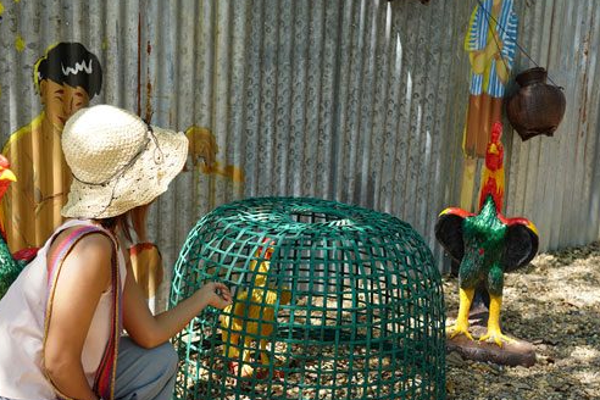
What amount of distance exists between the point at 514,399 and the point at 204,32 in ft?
8.55

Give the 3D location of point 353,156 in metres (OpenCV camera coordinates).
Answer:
(0.36, -0.29, 5.65)

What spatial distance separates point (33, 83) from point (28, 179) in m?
0.49

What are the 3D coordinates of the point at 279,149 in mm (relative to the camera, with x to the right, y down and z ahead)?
(-129, -320, 5245)

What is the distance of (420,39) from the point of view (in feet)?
19.3

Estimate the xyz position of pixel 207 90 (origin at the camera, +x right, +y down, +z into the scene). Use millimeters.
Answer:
(-539, -636, 4816)

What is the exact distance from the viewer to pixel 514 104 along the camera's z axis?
6.38m

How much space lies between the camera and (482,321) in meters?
4.75

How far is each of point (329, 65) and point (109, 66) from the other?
160cm

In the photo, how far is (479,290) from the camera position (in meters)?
4.71

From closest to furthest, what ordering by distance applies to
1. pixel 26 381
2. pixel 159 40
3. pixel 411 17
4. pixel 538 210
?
1. pixel 26 381
2. pixel 159 40
3. pixel 411 17
4. pixel 538 210

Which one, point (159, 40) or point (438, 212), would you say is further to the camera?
point (438, 212)

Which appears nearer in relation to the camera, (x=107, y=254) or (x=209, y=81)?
(x=107, y=254)

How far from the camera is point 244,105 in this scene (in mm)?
4997

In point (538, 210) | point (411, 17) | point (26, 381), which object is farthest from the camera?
point (538, 210)

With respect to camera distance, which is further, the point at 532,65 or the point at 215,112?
the point at 532,65

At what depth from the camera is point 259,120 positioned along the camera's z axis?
5092 millimetres

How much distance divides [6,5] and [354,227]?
6.57 feet

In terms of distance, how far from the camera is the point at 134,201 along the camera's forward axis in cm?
276

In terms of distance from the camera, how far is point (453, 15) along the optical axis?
19.8 feet

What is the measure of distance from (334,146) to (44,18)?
84.5 inches

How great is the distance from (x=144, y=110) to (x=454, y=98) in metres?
2.62

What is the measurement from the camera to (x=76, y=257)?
2588mm
